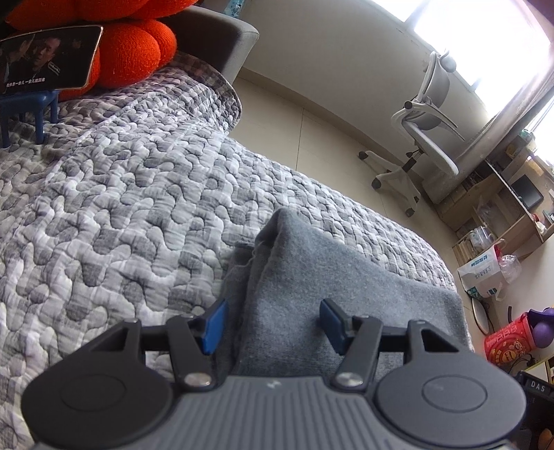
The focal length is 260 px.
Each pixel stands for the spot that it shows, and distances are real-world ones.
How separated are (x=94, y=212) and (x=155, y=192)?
0.056 metres

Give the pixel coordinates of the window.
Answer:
[485, 27]

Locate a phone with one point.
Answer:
(48,62)

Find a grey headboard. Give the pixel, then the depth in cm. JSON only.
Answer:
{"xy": [215, 41], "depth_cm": 39.6}

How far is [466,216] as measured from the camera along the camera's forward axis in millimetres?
1855

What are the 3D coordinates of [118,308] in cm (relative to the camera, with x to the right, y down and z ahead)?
(-9.5, 4.0, 13.5)

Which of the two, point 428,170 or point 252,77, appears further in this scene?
point 428,170

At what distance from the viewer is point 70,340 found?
0.354 feet

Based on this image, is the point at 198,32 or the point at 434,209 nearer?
the point at 198,32

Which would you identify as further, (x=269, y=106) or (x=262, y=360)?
(x=269, y=106)

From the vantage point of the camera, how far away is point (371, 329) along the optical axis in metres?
0.090

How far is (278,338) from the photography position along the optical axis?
0.453 ft

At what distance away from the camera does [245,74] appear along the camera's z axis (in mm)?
1684

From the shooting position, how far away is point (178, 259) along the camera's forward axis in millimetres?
179

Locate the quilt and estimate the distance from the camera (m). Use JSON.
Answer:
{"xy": [121, 190], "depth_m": 0.186}

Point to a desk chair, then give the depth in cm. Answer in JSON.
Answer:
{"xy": [426, 114], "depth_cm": 128.4}

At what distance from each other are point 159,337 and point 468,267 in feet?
6.417

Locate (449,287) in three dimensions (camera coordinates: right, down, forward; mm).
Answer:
(310, 77, 373)

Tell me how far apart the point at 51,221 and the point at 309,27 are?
202.5cm

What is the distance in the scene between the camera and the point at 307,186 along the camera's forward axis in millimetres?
335

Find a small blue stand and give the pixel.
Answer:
(26, 108)

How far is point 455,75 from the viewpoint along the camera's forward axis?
1340 millimetres

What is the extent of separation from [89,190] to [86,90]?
0.200 metres
